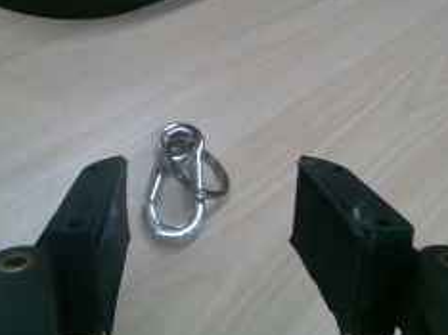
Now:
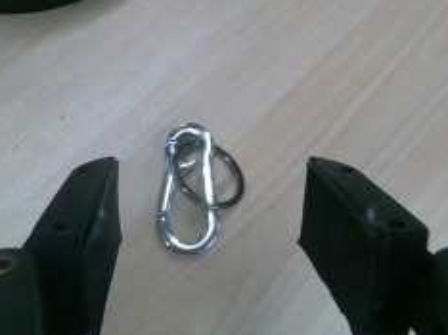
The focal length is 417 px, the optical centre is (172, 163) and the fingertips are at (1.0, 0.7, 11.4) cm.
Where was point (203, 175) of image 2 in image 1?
[193, 167]
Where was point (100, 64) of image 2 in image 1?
[108, 68]
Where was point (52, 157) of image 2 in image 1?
[54, 133]
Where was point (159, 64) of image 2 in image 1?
[160, 77]
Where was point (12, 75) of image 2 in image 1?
[26, 62]
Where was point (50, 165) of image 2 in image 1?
[51, 139]
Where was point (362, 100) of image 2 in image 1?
[337, 136]
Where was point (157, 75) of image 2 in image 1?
[158, 85]
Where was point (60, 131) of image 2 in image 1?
[63, 113]
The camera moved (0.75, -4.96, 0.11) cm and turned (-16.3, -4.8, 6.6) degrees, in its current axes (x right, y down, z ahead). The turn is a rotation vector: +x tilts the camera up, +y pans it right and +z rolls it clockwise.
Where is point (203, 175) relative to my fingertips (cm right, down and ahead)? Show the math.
In image 1: (193, 167)
Lens distortion: small
Without the rotation = (193, 167) rotated by (16.3, 4.8, -6.6) degrees = (223, 40)
Shift in y = 40 − 175 = -135 px
Pixels from centre = 40 − 163 = -123 px
Depth = (focal length × move down − pixels from centre × move ahead) / shift = (417 × (-4.96) − (-123) × 0.11) / (-135) = (-2068.32 − (-13.53)) / (-135) = -2054.79 / (-135) = 15.2 cm
Right of the camera = (x − centre x) × depth / focal length = (203 − 172) × 15.2 / 417 = 1.1 cm
Down from the camera = (y − centre y) × depth / focal length = (175 − 163) × 15.2 / 417 = 0.4 cm
From the fingertips = (right, down, depth) − fingertips = (1.1, 0.4, 15.2) − (1.0, 0.7, 11.4) = (0.1, -0.3, 3.8) cm
Between the fingers? no
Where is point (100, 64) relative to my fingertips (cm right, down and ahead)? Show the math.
In image 1: (108, 68)
Lens distortion: small
Without the rotation = (108, 68) rotated by (16.3, 4.8, -6.6) degrees = (120, -60)
Shift in y = -60 − 64 = -124 px
Pixels from centre = -60 − 163 = -223 px
Depth = (focal length × move down − pixels from centre × move ahead) / shift = (417 × (-4.96) − (-223) × 0.11) / (-124) = (-2068.32 − (-24.53)) / (-124) = -2043.79 / (-124) = 16.5 cm
Right of the camera = (x − centre x) × depth / focal length = (100 − 172) × 16.5 / 417 = -2.8 cm
Down from the camera = (y − centre y) × depth / focal length = (64 − 163) × 16.5 / 417 = -3.9 cm
From the fingertips = (right, down, depth) − fingertips = (-2.8, -3.9, 16.5) − (1.0, 0.7, 11.4) = (-3.8, -4.6, 5.1) cm
Between the fingers? no
